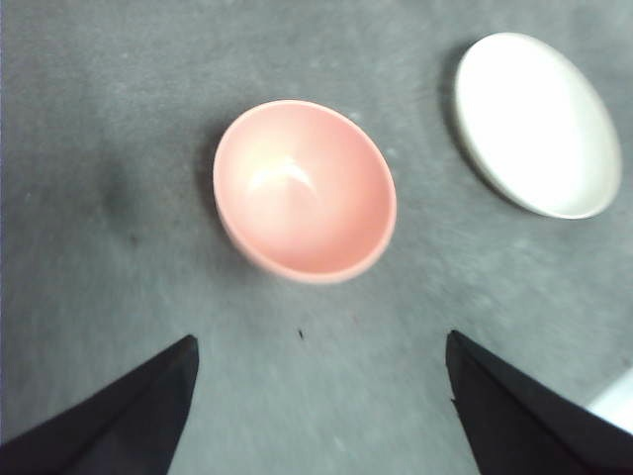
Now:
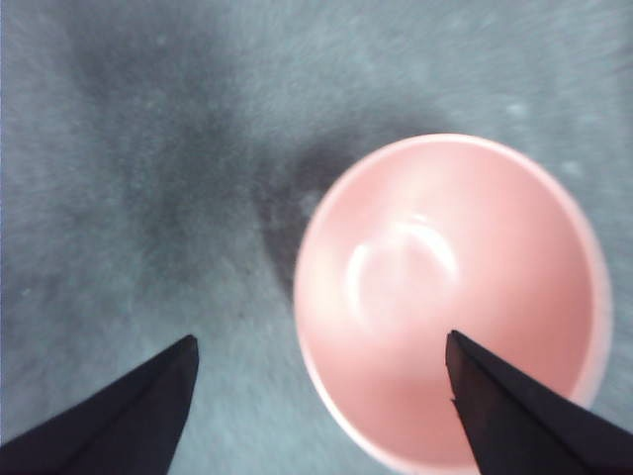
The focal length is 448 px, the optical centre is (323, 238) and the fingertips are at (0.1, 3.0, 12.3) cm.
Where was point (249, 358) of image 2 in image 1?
[182, 250]
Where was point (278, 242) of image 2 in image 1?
[201, 180]
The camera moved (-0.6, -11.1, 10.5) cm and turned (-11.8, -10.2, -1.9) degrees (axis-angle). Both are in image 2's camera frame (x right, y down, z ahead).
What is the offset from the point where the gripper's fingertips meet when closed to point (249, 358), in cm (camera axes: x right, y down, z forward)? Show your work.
In image 1: (182, 250)
Lens distortion: small
Without the rotation = (182, 250) rotated by (11.8, 10.2, 1.9) degrees = (266, 155)
Parallax in y = 155 - 358 = -203 px
Pixels from centre = 155 - 238 = -83 px
Depth = (focal length * move down - pixels from centre * move ahead) / parallax = (448 * (-11.1) - (-83) * 10.5) / (-203) = (-4972.8 - (-871.5)) / (-203) = -4101.3 / (-203) = 20.2 cm
Right of the camera = (x - centre x) * depth / focal length = (249 - 323) * 20.2 / 448 = -3.3 cm
Down from the camera = (y - centre y) * depth / focal length = (358 - 238) * 20.2 / 448 = 5.4 cm
From the fingertips = (right, down, depth) - fingertips = (-3.3, 5.4, 20.2) - (0.1, 3.0, 12.3) = (-3.4, 2.4, 7.9) cm
Between the fingers? no
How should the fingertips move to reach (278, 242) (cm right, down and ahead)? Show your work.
In image 1: (201, 180)
Lens distortion: small
Without the rotation = (201, 180) rotated by (11.8, 10.2, 1.9) degrees = (283, 83)
Parallax in y = 83 - 242 = -159 px
Pixels from centre = 83 - 238 = -155 px
Depth = (focal length * move down - pixels from centre * move ahead) / parallax = (448 * (-11.1) - (-155) * 10.5) / (-159) = (-4972.8 - (-1627.5)) / (-159) = -3345.3 / (-159) = 21.0 cm
Right of the camera = (x - centre x) * depth / focal length = (278 - 323) * 21.0 / 448 = -2.1 cm
Down from the camera = (y - centre y) * depth / focal length = (242 - 238) * 21.0 / 448 = 0.2 cm
From the fingertips = (right, down, depth) - fingertips = (-2.1, 0.2, 21.0) - (0.1, 3.0, 12.3) = (-2.2, -2.8, 8.7) cm
Between the fingers? no
